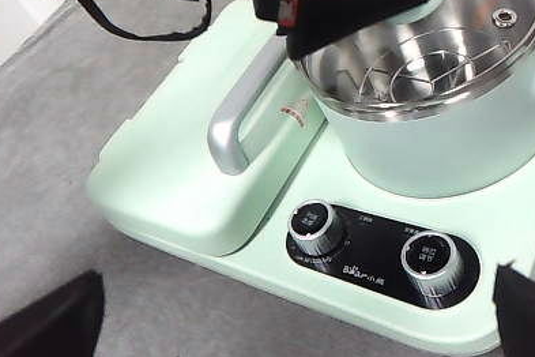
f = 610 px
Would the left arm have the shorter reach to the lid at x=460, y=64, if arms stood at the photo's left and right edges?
No
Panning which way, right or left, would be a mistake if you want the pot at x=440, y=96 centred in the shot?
Left
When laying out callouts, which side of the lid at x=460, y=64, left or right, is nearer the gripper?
Left
